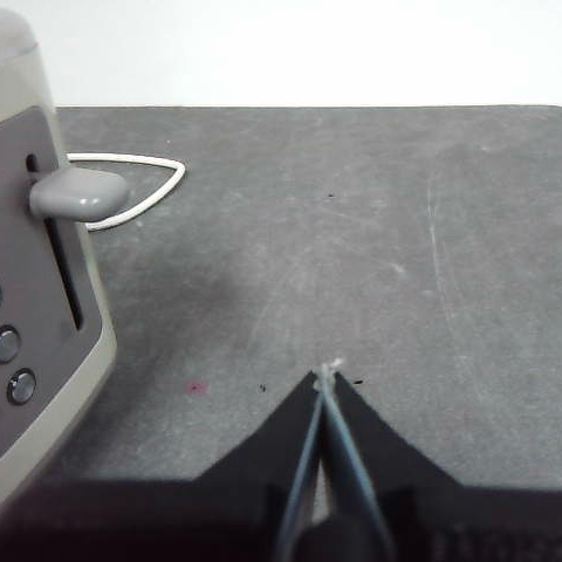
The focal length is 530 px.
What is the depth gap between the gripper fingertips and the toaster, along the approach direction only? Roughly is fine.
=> 7 cm
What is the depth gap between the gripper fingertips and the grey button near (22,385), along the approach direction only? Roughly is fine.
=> 6 cm
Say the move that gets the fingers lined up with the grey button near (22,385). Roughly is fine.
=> 12 cm left / 4 cm down
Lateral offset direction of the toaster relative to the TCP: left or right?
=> left
